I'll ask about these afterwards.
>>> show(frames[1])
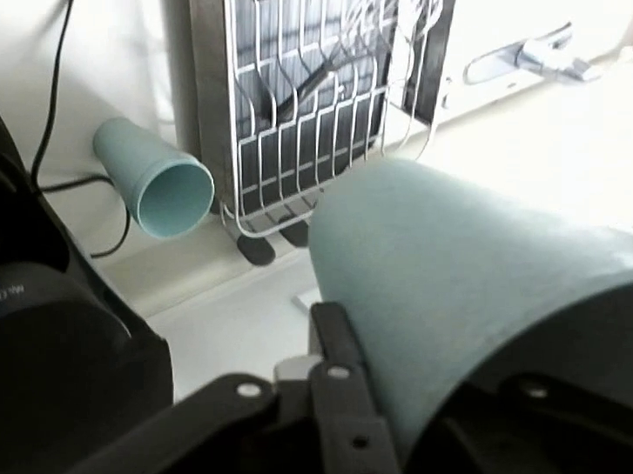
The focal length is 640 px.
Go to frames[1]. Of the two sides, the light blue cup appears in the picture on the left.
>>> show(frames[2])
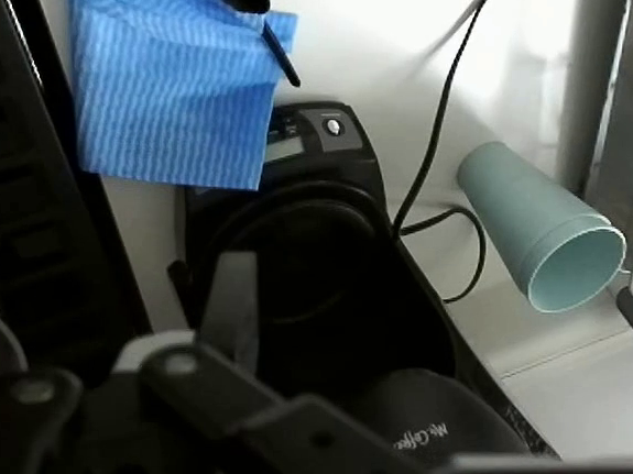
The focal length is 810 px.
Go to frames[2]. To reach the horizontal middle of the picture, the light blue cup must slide left.
